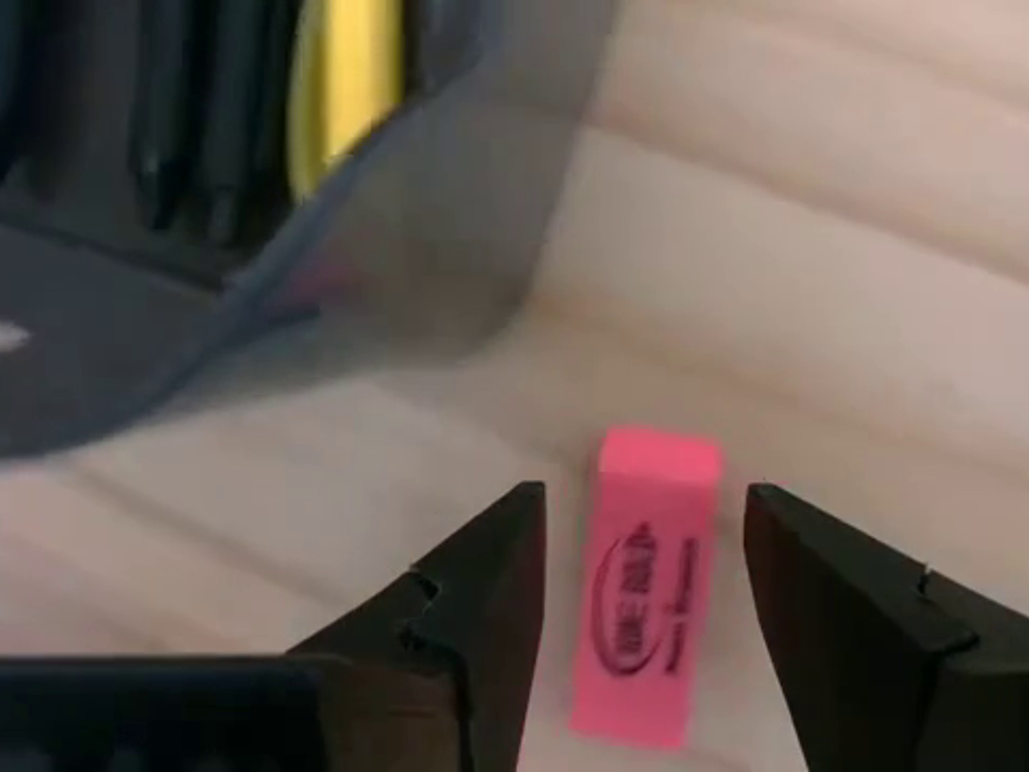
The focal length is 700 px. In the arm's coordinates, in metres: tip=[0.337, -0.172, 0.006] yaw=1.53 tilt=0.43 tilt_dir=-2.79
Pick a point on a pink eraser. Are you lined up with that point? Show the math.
Pink eraser: at (648, 550)
Going straight down, the gripper lands at: (654, 509)
Gap right in the picture ≈ -0.001 m
Gap up in the picture ≈ -0.006 m
Picture right, in the arm's axes = (cos(yaw), sin(yaw)) = (cos(1.53), sin(1.53)) = (0.041, 0.999)
Picture up, in the arm's axes = (-sin(yaw), cos(yaw)) = (-0.999, 0.041)
Move = gap right × picture right + gap up × picture up = -0.001 × (0.041, 0.999) + (-0.006) × (-0.999, 0.041) = (0.006, -0.001) m
Goal = tip + move = (0.337, -0.172) + (0.006, -0.001) = (0.343, -0.173) m
Length of the move = √(0.006² + (-0.001)²) = 0.006 m
Lined up (within 0.02 m)? 0.006 < 0.02, so yes
